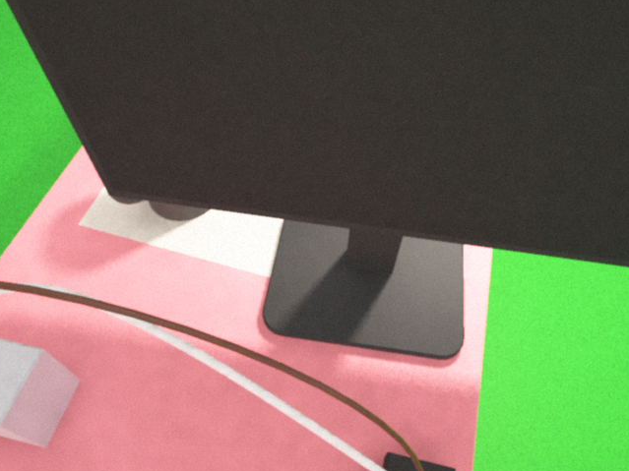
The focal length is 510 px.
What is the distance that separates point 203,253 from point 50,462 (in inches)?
9.85

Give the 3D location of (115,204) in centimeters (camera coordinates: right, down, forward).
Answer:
(-24.9, -4.0, 64.7)

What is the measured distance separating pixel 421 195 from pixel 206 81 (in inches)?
7.97

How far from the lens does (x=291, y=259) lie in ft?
1.951

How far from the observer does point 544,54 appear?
12.09 inches

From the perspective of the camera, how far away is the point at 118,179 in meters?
0.497

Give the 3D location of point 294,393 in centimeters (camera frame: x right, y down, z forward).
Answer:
(-2.0, 16.0, 52.3)

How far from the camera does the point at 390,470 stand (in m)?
0.457

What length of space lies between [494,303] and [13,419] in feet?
3.544

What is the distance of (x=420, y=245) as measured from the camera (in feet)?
1.990

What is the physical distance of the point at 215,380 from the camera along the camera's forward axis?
0.530m

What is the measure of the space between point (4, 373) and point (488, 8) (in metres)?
0.462

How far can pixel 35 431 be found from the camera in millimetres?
471

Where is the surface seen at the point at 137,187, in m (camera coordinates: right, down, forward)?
(-0.173, -0.047, 0.503)

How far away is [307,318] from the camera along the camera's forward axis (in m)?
0.556

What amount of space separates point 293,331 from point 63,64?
32.8cm

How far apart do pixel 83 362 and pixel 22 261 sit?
15.5 centimetres

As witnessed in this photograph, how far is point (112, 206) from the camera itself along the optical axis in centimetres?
64.5
